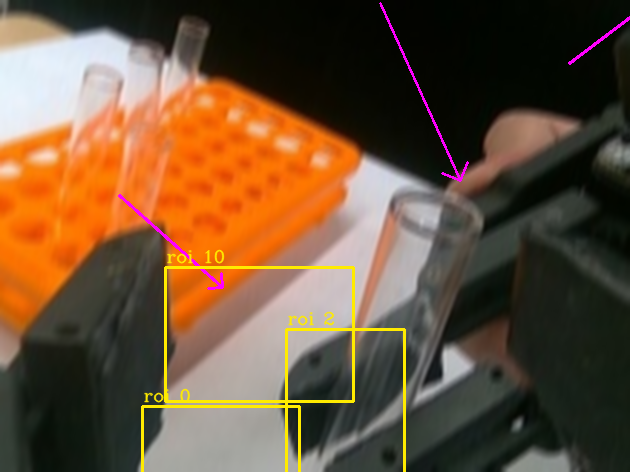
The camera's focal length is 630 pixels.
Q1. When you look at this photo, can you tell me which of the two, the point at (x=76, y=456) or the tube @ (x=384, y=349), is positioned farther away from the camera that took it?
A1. the tube @ (x=384, y=349)

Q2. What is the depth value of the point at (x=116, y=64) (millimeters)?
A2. 536 mm

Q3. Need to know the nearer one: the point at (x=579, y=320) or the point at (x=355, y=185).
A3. the point at (x=579, y=320)

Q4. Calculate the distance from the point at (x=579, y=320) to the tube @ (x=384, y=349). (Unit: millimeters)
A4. 36 mm

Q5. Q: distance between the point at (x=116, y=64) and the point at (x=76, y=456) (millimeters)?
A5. 517 mm

